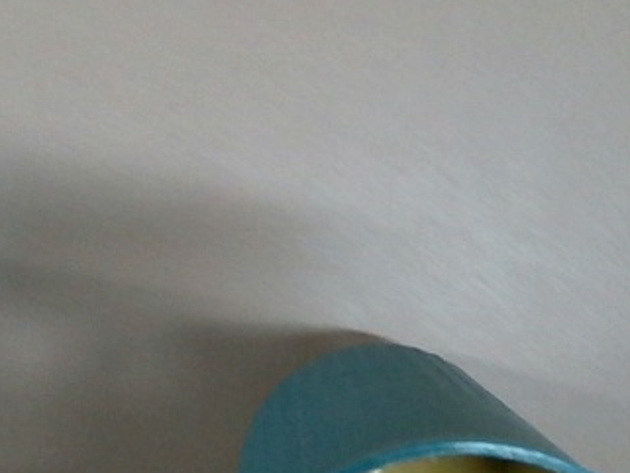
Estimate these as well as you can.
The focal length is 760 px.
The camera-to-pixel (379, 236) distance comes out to 0.226 metres.
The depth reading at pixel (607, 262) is 0.231 metres.
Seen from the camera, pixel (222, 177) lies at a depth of 0.223 metres.
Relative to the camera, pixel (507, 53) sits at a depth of 0.228 metres.
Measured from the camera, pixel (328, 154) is 0.225 metres away.
